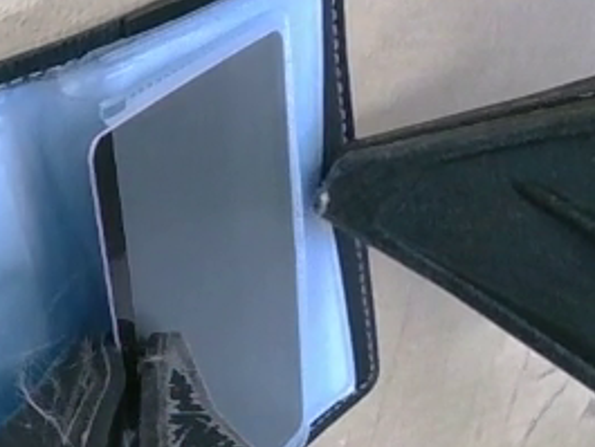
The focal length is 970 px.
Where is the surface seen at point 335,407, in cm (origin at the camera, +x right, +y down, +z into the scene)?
(0.7, 3.9, 20.9)

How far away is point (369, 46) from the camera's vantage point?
0.661 feet

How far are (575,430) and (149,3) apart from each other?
230mm

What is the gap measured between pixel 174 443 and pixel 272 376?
0.285ft

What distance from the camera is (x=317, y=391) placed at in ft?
0.65

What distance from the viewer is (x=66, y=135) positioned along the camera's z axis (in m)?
0.14

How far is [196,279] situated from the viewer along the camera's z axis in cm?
16.0

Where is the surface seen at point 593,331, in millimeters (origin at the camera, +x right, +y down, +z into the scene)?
(52, 19, 179)

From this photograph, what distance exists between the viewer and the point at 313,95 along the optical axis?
0.18 metres

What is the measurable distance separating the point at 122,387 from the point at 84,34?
58 mm

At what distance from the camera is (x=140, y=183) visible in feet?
0.47

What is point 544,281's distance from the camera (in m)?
0.18

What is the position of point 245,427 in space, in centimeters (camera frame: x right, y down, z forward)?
(-1.0, 3.7, 17.8)

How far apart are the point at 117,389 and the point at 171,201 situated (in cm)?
4.3

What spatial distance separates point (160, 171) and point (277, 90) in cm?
3.1

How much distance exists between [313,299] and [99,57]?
0.228 ft

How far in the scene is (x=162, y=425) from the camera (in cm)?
10.1

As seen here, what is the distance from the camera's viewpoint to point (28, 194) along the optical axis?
0.438 feet
